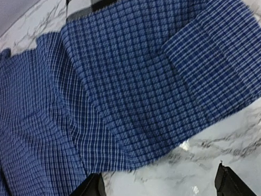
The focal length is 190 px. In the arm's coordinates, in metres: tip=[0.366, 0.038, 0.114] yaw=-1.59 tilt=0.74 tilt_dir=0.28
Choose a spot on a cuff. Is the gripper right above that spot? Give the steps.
Cuff: at (238, 58)
Going straight down, the gripper lands at: (179, 158)
Offset right in the picture ≈ 0.071 m
Offset up in the picture ≈ 0.101 m
Picture right, in the arm's axes = (cos(yaw), sin(yaw)) = (cos(-1.59), sin(-1.59)) = (-0.019, -1.000)
Picture up, in the arm's axes = (-sin(yaw), cos(yaw)) = (1.000, -0.019)
Move = offset right × picture right + offset up × picture up = 0.071 × (-0.019, -1.000) + 0.101 × (1.000, -0.019) = (0.100, -0.073) m
Target = tip + move = (0.366, 0.038) + (0.100, -0.073) = (0.466, -0.035) m
Length of the move = √(0.100² + (-0.073)²) = 0.124 m
Lined up (within 0.02 m)? 0.124 ≥ 0.02, so no
